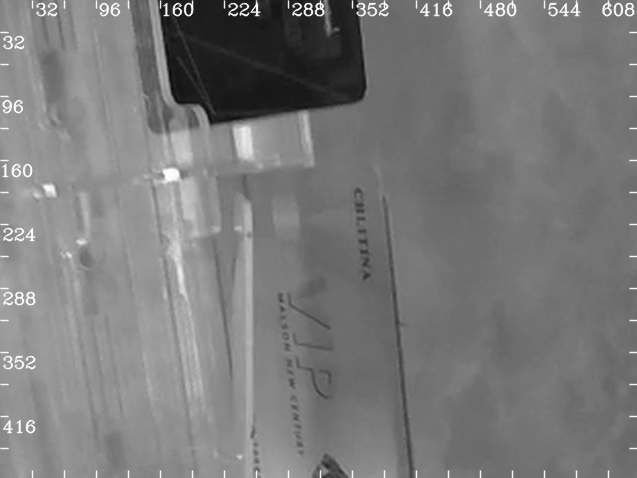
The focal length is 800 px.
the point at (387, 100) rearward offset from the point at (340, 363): 11.9cm
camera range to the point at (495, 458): 31.4cm
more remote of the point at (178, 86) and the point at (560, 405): the point at (560, 405)
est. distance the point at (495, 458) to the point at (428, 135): 12.8cm
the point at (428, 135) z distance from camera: 29.3cm
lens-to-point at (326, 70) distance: 16.2cm
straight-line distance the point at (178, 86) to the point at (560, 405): 22.2cm
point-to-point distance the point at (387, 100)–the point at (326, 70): 12.7cm
